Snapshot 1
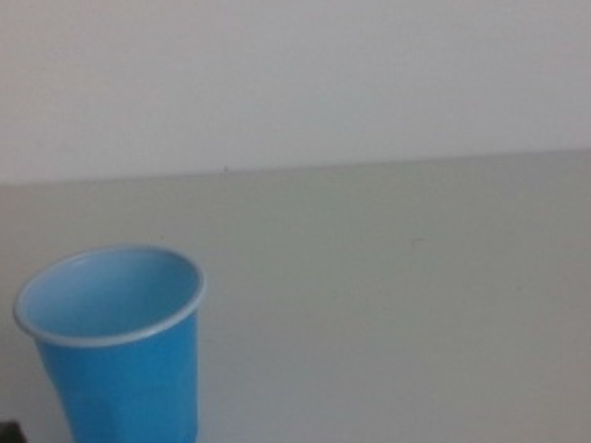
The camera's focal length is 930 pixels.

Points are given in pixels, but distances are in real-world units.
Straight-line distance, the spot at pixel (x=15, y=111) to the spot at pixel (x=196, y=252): 0.175 m.
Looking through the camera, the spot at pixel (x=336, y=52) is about 0.606 m away.
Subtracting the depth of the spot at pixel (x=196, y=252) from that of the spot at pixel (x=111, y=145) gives 0.091 m.
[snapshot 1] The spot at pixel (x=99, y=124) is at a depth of 0.628 m.
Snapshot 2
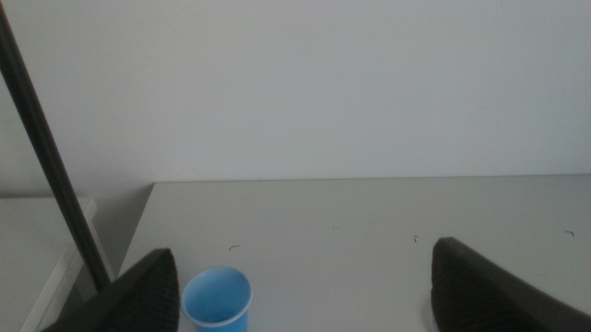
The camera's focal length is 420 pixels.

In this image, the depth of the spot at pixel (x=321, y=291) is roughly 0.512 m.
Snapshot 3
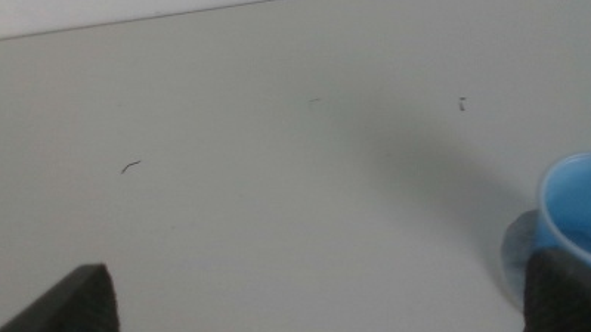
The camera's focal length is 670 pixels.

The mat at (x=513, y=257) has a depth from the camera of 0.425 m.
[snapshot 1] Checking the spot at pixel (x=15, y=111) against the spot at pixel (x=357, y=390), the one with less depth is the spot at pixel (x=357, y=390).
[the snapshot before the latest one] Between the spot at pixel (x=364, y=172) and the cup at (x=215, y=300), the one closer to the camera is the cup at (x=215, y=300).
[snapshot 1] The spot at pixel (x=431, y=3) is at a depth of 0.593 m.
